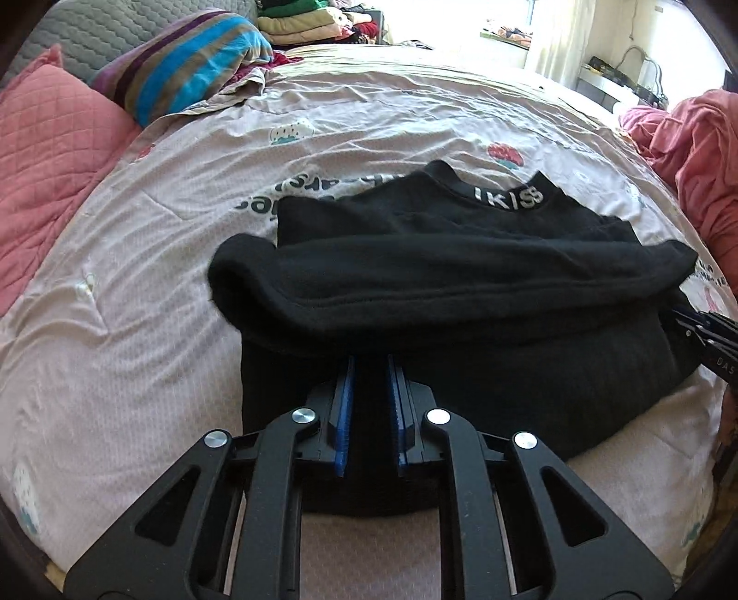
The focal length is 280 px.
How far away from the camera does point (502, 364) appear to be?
4.94 inches

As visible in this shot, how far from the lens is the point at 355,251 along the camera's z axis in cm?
13.6

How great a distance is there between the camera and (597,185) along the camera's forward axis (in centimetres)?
31.5

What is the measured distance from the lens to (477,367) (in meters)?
0.12

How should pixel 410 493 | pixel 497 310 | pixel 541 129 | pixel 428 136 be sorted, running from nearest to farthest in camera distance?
pixel 410 493 < pixel 497 310 < pixel 428 136 < pixel 541 129

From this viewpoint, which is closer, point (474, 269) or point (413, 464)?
point (413, 464)

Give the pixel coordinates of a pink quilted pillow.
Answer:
[46, 139]

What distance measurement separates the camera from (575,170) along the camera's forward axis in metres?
0.33

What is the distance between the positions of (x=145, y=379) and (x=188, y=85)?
588mm

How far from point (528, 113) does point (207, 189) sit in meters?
0.62

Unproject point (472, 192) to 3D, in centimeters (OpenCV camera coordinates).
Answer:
(9.7, -9.5, 24.0)

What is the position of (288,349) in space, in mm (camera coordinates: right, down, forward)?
(-32, 22, 108)

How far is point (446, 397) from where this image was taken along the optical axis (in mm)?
118

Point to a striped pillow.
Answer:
(185, 56)

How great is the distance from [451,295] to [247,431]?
116 millimetres

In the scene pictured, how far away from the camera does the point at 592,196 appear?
0.963 feet

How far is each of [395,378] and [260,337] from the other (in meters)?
0.06

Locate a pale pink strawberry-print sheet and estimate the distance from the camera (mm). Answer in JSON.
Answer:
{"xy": [139, 277], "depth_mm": 180}

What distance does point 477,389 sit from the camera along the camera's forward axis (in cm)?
12.1

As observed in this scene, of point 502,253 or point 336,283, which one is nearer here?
point 336,283
